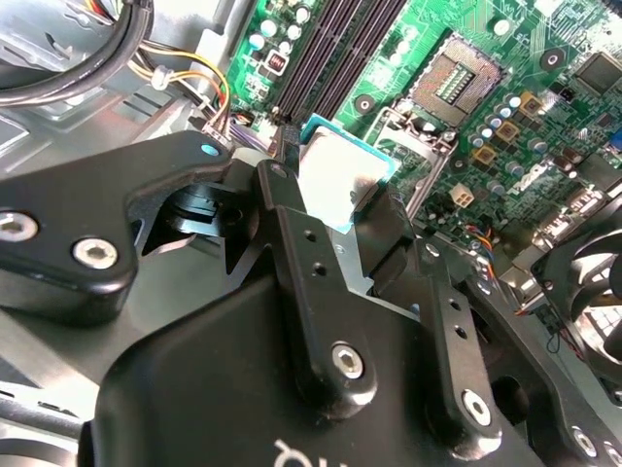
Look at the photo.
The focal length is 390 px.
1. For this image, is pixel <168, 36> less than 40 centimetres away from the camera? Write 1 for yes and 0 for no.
1
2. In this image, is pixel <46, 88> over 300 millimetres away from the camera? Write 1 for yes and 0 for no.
0
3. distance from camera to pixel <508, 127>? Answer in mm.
About 236 millimetres.
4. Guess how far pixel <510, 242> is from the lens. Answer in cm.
About 27 centimetres.
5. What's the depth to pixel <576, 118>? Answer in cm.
About 23 centimetres.
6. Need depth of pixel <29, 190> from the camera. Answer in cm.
About 7 centimetres.
